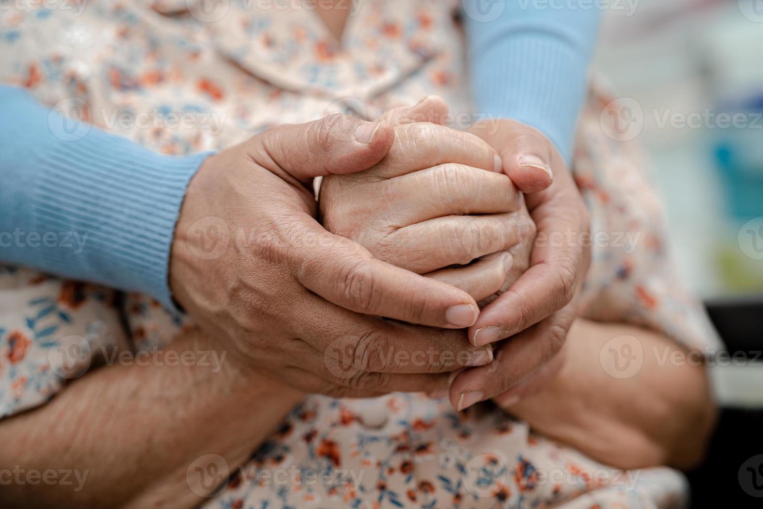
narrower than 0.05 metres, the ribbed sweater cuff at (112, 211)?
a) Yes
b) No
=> b)
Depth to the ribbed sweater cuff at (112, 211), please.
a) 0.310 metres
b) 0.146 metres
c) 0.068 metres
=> a)
